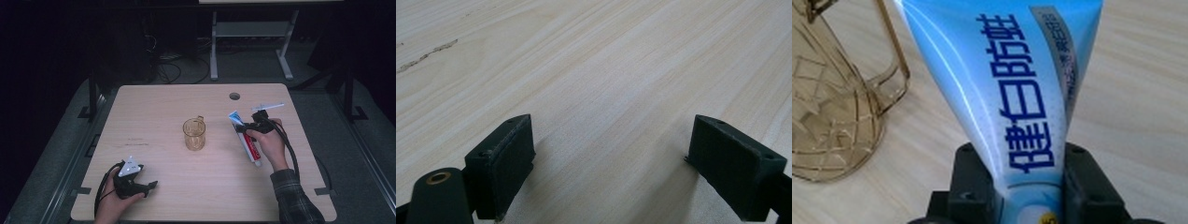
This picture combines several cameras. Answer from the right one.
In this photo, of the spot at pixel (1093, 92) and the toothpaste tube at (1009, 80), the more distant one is the spot at pixel (1093, 92).
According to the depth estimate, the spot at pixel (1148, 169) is 18.7 cm from the camera.
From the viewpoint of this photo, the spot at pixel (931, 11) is 9.4 cm away.
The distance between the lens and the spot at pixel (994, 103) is 8.7 cm.
